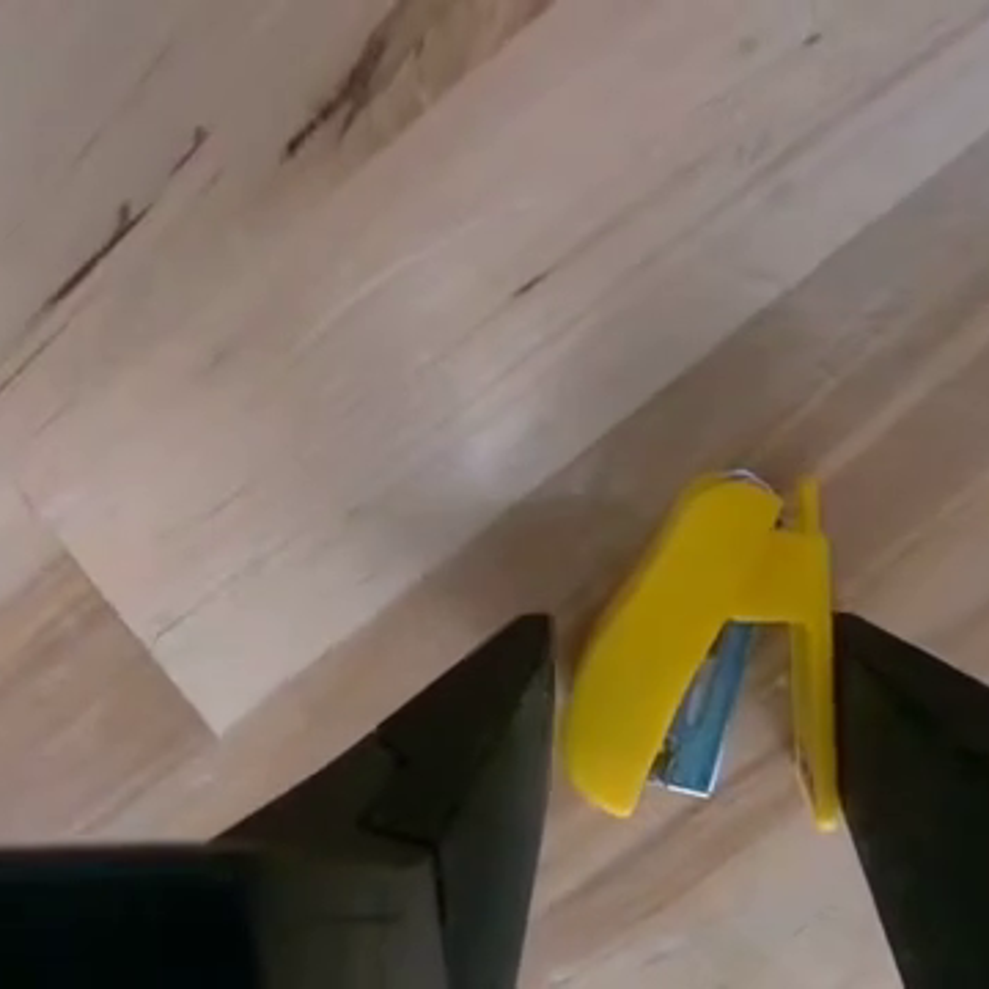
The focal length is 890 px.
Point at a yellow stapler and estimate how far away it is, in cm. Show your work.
Pixel: (701, 644)
Endpoints: (700, 476), (700, 795)
Size in pixels = 795 − 476 = 319 px
Actual size ≈ 4.1 cm
Distance = focal length × actual size ÷ size in pixels = 890 × 4.1 ÷ 319 = 11.4 cm
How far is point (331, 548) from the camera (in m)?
0.114
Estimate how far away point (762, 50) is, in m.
0.106
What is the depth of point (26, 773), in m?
0.120
